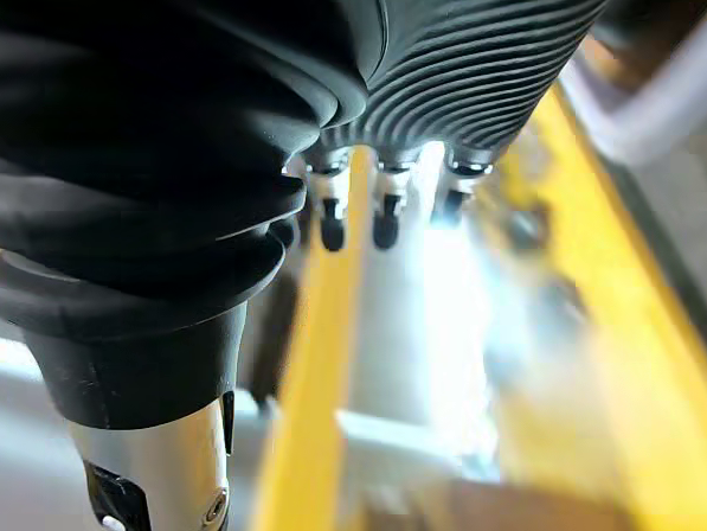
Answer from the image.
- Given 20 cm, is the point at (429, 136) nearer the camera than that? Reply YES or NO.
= YES
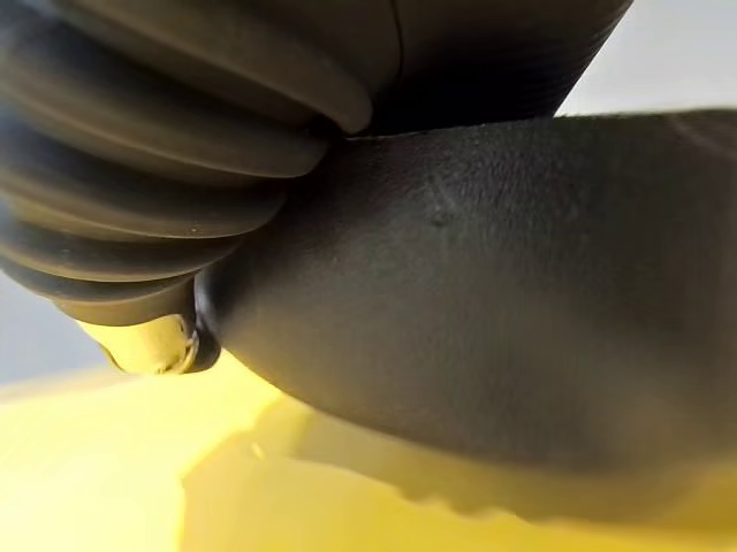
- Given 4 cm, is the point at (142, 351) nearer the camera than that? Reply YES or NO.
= NO
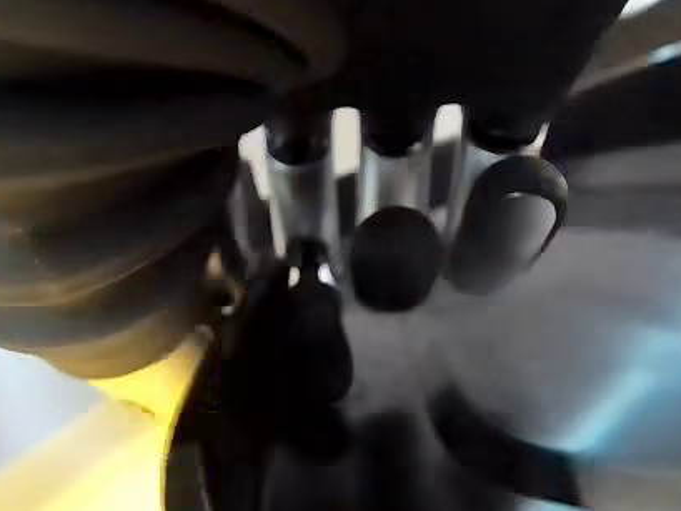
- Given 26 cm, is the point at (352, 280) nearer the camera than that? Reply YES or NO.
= YES
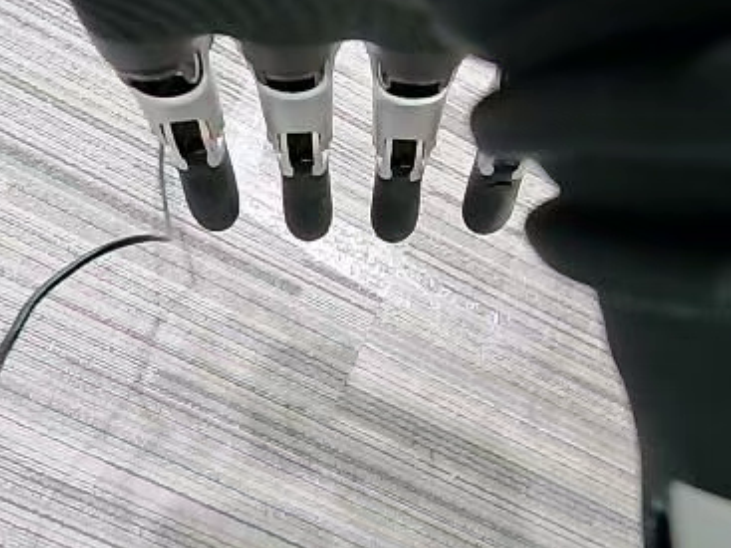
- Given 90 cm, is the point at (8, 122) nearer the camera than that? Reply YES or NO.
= YES
